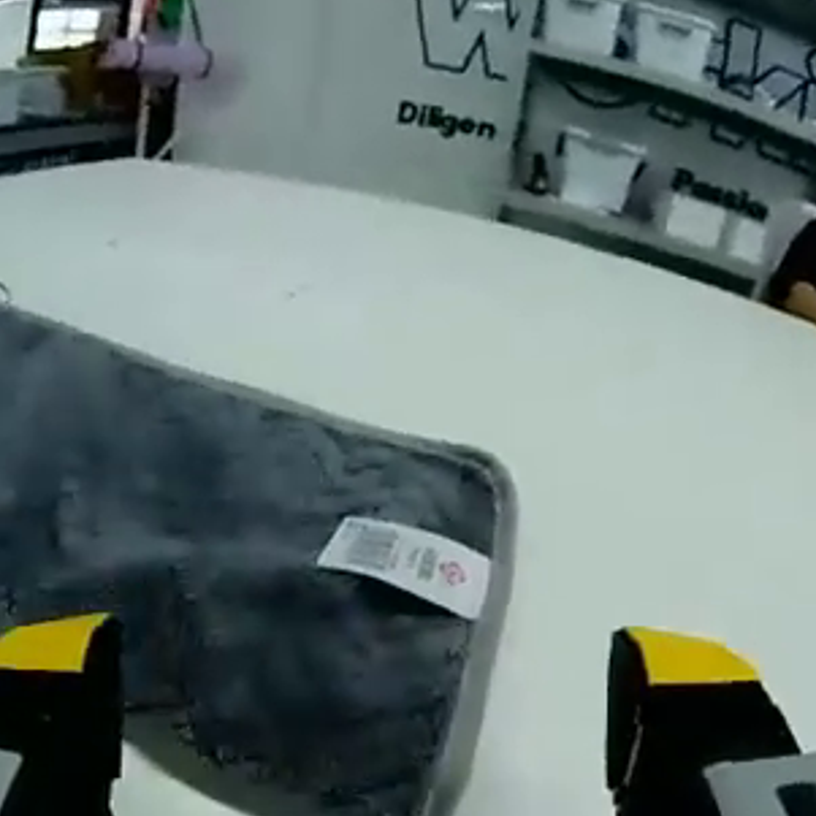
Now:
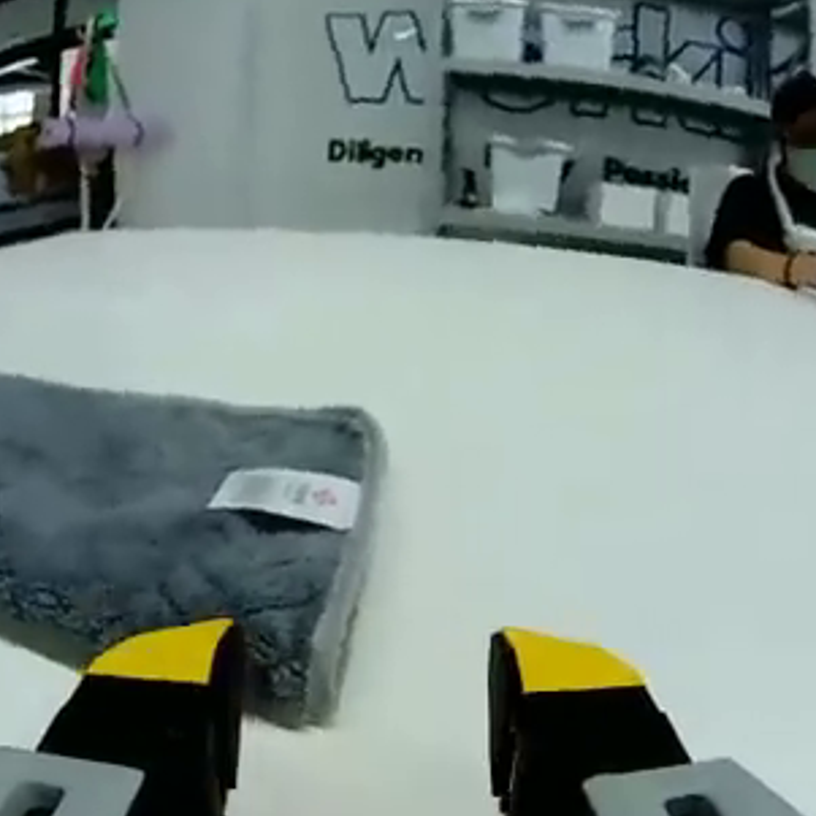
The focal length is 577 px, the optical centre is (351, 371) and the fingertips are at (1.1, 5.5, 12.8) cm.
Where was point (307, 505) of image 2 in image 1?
[434, 581]
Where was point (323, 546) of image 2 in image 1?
[448, 638]
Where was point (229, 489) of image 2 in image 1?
[341, 543]
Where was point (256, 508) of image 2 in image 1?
[373, 575]
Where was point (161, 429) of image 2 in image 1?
[256, 439]
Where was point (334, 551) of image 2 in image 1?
[460, 647]
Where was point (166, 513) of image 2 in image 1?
[262, 564]
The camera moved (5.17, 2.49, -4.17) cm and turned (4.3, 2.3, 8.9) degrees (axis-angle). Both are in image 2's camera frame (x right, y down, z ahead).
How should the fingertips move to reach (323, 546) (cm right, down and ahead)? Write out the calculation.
Match in image 1: (448, 638)
Lens distortion: too large to triangulate
Depth ≈ 18.9 cm
Right of the camera ≈ -0.9 cm
Down from the camera ≈ 5.9 cm
From the fingertips = (right, down, depth) - fingertips = (-0.9, 5.9, 18.9) - (1.1, 5.5, 12.8) = (-2.0, 0.4, 6.1) cm
Would the fingertips close on that exact spot? no
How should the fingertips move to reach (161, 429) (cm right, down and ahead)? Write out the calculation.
Match in image 1: (256, 439)
Lens distortion: too large to triangulate
Depth ≈ 26.7 cm
Right of the camera ≈ -9.2 cm
Down from the camera ≈ 2.8 cm
From the fingertips = (right, down, depth) - fingertips = (-9.2, 2.8, 26.7) - (1.1, 5.5, 12.8) = (-10.3, -2.7, 13.9) cm
Would the fingertips close on that exact spot? no
